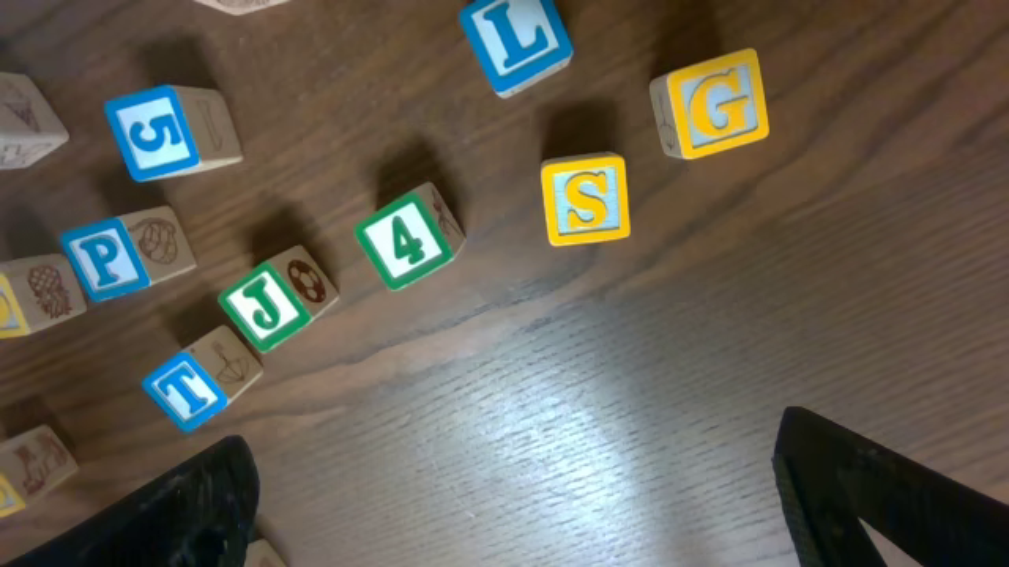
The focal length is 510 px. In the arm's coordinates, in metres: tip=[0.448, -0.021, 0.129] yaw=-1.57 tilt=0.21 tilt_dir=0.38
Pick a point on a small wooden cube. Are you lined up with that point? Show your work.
Small wooden cube: at (33, 133)
Where the gripper would land: (525, 287)
Offset right in the picture: about -0.202 m
Offset up in the picture: about 0.066 m
Picture right, in the arm's axes = (cos(yaw), sin(yaw)) = (cos(-1.57), sin(-1.57)) = (0.001, -1.000)
Picture up, in the arm's axes = (-sin(yaw), cos(yaw)) = (1.000, 0.001)
Move = offset right * picture right + offset up * picture up = -0.202 * (0.001, -1.000) + 0.066 * (1.000, 0.001) = (0.066, 0.202) m
New position = tip + move = (0.448, -0.021) + (0.066, 0.202) = (0.514, 0.181) m
Length of the move = sqrt(0.066^2 + 0.202^2) = 0.213 m
Lined up (within 0.02 m)? 0.213 >= 0.02, so no
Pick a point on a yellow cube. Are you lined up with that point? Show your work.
Yellow cube: at (710, 103)
Where the gripper would land: (525, 287)
Offset right in the picture: about 0.063 m
Offset up in the picture: about 0.075 m
Picture right, in the arm's axes = (cos(yaw), sin(yaw)) = (cos(-1.57), sin(-1.57)) = (0.001, -1.000)
Picture up, in the arm's axes = (-sin(yaw), cos(yaw)) = (1.000, 0.001)
Move = offset right * picture right + offset up * picture up = 0.063 * (0.001, -1.000) + 0.075 * (1.000, 0.001) = (0.075, -0.063) m
New position = tip + move = (0.448, -0.021) + (0.075, -0.063) = (0.523, -0.084) m
Length of the move = sqrt(0.075^2 + (-0.063)^2) = 0.098 m
Lined up (within 0.02 m)? 0.098 >= 0.02, so no
